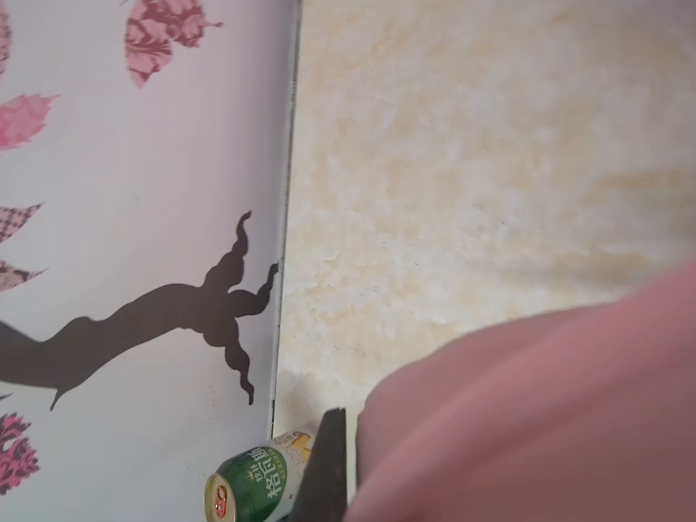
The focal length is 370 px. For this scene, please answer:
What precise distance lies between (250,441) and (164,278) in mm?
261

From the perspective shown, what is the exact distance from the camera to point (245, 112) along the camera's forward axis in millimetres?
502

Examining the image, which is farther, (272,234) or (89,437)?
(272,234)

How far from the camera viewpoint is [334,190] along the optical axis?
1.411 feet

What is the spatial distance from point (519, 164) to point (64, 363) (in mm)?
462

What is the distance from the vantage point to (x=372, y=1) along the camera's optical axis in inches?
15.45

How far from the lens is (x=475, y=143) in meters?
0.321

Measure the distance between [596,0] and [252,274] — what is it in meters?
0.470

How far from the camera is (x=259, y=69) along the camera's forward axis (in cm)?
51.0

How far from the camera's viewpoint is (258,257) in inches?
21.40

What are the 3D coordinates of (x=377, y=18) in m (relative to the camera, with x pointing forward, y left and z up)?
(0.388, -0.033, 0.252)

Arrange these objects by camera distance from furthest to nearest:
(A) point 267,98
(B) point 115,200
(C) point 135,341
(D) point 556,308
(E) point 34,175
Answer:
(A) point 267,98, (C) point 135,341, (B) point 115,200, (E) point 34,175, (D) point 556,308

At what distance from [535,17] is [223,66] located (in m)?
0.372

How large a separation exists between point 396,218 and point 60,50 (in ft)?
1.191

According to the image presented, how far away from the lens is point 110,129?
0.389m

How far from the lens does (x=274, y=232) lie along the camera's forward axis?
1.832 ft

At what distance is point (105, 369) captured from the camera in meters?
0.416

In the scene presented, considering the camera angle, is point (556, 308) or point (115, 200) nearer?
point (556, 308)

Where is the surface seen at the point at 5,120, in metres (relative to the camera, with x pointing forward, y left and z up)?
(0.327, 0.307, 0.119)

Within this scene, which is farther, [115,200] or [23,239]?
[115,200]

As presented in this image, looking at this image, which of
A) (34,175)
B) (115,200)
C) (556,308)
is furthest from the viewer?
(115,200)

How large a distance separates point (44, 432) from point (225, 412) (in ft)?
0.655

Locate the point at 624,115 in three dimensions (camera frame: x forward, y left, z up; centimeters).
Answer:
(25.1, -19.4, 9.6)
